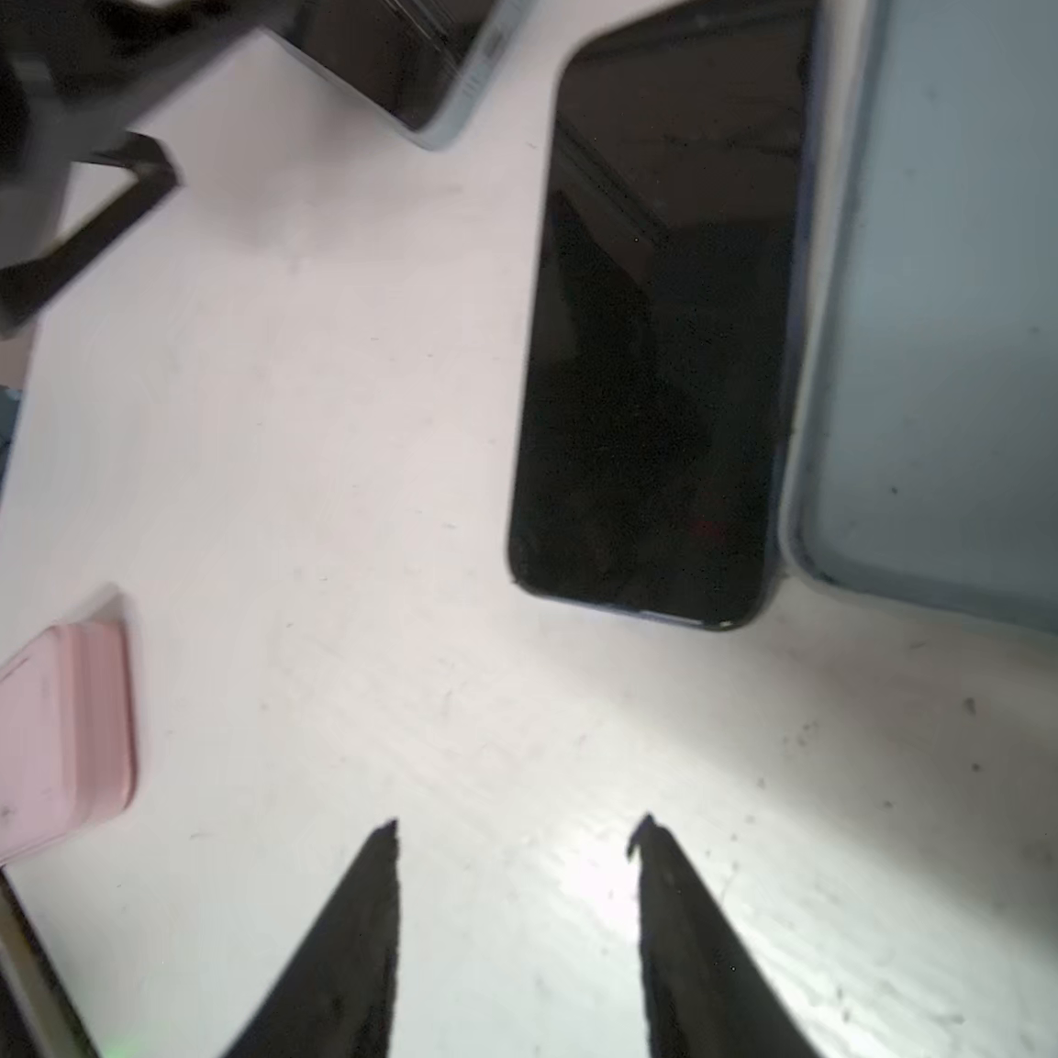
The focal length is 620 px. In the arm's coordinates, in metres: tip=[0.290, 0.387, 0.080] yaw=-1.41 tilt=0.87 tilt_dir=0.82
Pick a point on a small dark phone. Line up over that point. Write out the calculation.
Small dark phone: pixel (671, 290)
Going straight down, the gripper lands at: (681, 781)
Offset right in the picture ≈ 0.008 m
Offset up in the picture ≈ 0.110 m
Picture right, in the arm's axes = (cos(yaw), sin(yaw)) = (cos(-1.41), sin(-1.41)) = (0.160, -0.987)
Picture up, in the arm's axes = (-sin(yaw), cos(yaw)) = (0.987, 0.160)
Move = offset right * picture right + offset up * picture up = 0.008 * (0.160, -0.987) + 0.110 * (0.987, 0.160) = (0.110, 0.010) m
Target = tip + move = (0.290, 0.387) + (0.110, 0.010) = (0.400, 0.397) m
Length of the move = sqrt(0.110^2 + 0.010^2) = 0.110 m
Lined up before the move (within 0.02 m)? 0.110 >= 0.02, so no
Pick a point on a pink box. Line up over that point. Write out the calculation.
Pink box: pixel (28, 756)
Going straight down, the gripper lands at: (681, 781)
Offset right in the picture ≈ -0.299 m
Offset up in the picture ≈ -0.022 m, after correcting for the viewing angle (in raw pixels, the point is above the landing spot)
Picture right, in the arm's axes = (cos(yaw), sin(yaw)) = (cos(-1.41), sin(-1.41)) = (0.160, -0.987)
Picture up, in the arm's axes = (-sin(yaw), cos(yaw)) = (0.987, 0.160)
Move = offset right * picture right + offset up * picture up = -0.299 * (0.160, -0.987) + (-0.022) * (0.987, 0.160) = (-0.070, 0.292) m
Target = tip + move = (0.290, 0.387) + (-0.070, 0.292) = (0.220, 0.679) m
Length of the move = sqrt((-0.070)^2 + 0.292^2) = 0.300 m
Lined up before the move (within 0.02 m)? 0.300 >= 0.02, so no
